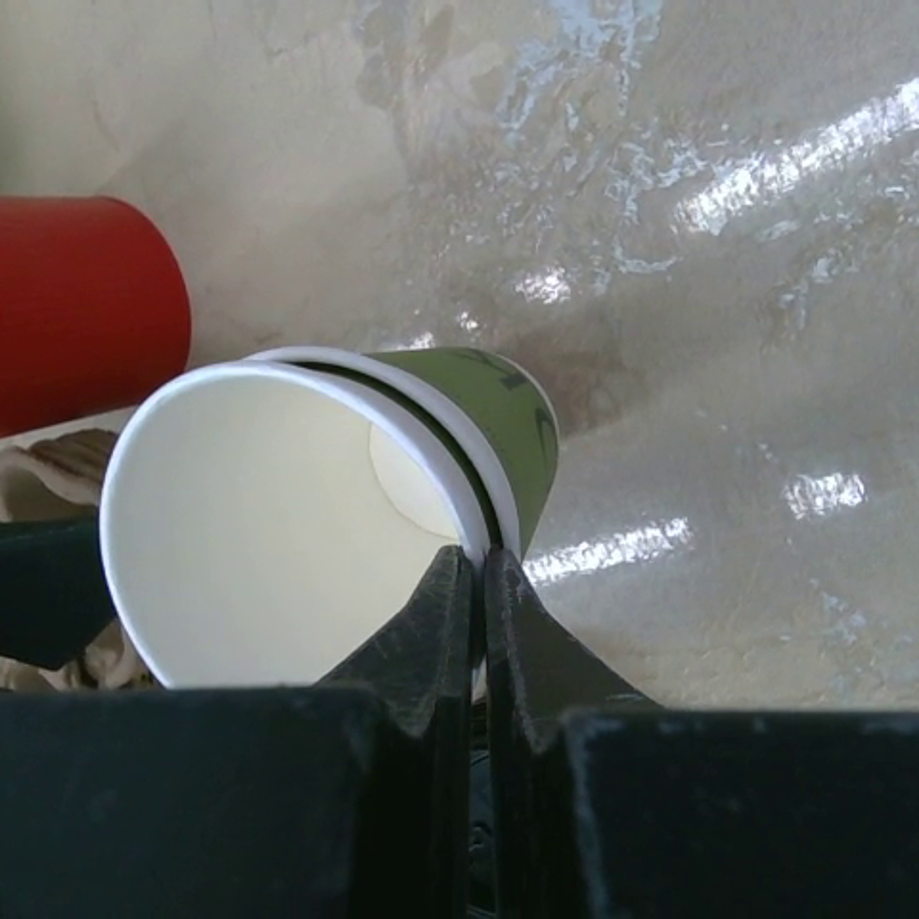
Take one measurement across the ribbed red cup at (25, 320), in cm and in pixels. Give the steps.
Actual span ≈ 10.1 cm
Edge pixels: (25, 198), (25, 429)
Span in pixels = 429 - 198 = 231 px
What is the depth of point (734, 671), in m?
0.291
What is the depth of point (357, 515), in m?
0.218
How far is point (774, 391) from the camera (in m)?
0.254
